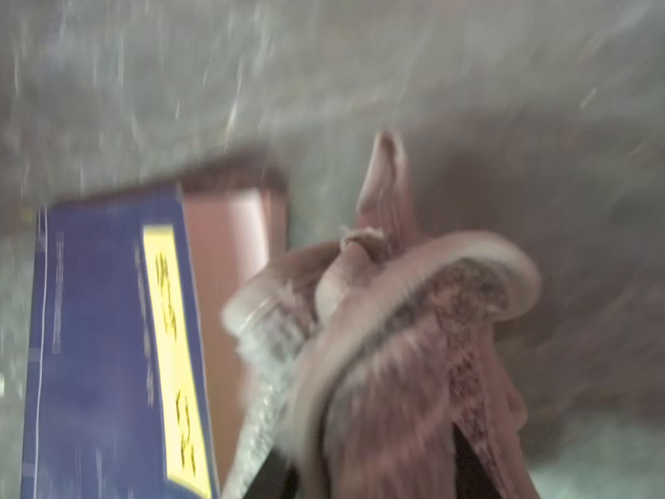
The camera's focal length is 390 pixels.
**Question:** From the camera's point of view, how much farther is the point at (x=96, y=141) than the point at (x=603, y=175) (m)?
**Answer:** Roughly 0.077m.

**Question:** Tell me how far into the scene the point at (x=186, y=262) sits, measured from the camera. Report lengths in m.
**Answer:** Roughly 0.154m.

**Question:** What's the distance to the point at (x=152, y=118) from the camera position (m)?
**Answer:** Roughly 0.197m.

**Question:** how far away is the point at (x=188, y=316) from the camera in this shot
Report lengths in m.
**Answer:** Roughly 0.154m.

